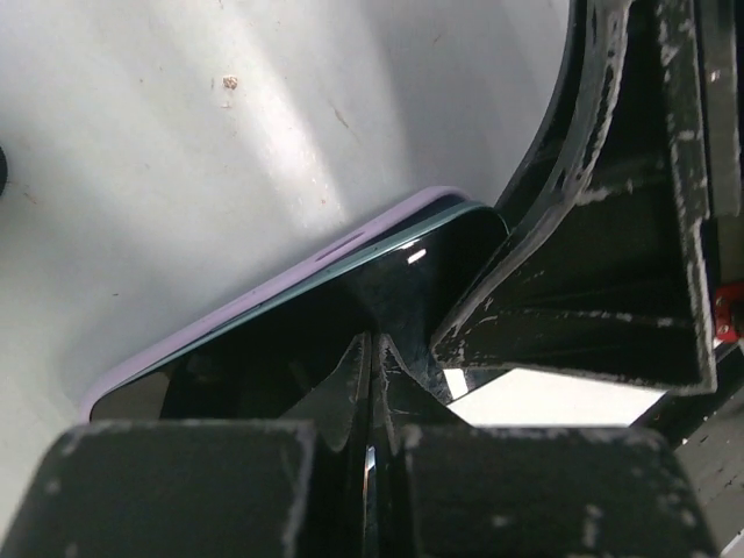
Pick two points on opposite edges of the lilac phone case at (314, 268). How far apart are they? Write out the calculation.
Real span ≈ 14.2 cm
Edge pixels: (80, 406), (452, 188)
Apparent span = √((452 - 80)² + (406 - 188)²) = 431 px
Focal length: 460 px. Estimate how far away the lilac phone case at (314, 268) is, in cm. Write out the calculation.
Depth = focal length × real span / apparent span = 460 × 14.2 / 431 = 15.2 cm
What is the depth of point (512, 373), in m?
0.206
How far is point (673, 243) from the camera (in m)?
0.101
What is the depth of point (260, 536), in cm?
3.0
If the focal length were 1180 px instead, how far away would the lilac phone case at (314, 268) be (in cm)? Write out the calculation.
Depth = focal length × real span / apparent span = 1180 × 14.2 / 431 = 38.9 cm
